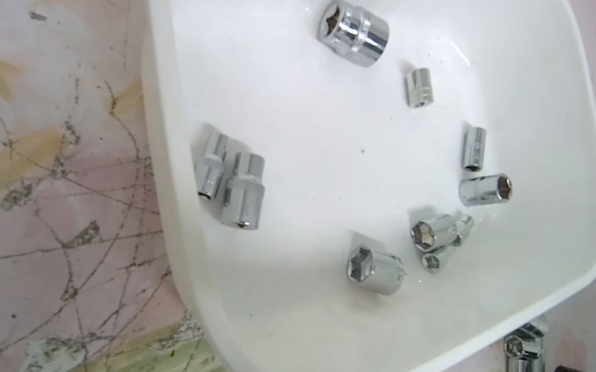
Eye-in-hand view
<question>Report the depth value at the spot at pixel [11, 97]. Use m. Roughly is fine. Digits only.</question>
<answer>0.14</answer>
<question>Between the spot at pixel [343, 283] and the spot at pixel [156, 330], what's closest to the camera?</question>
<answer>spot at pixel [156, 330]</answer>
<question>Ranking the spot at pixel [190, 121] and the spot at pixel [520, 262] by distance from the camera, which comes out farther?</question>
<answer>spot at pixel [520, 262]</answer>
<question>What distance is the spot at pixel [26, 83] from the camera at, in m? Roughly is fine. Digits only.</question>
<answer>0.14</answer>
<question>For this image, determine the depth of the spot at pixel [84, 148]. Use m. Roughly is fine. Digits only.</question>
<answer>0.15</answer>
